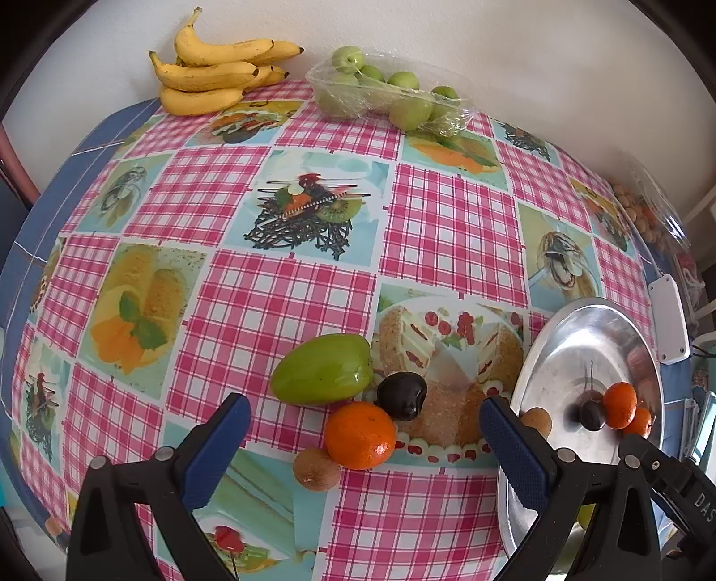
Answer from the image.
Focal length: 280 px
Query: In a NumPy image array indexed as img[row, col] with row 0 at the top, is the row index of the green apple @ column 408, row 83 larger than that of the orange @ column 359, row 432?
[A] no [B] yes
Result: [A] no
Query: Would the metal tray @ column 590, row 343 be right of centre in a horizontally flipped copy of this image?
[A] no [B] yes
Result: [A] no
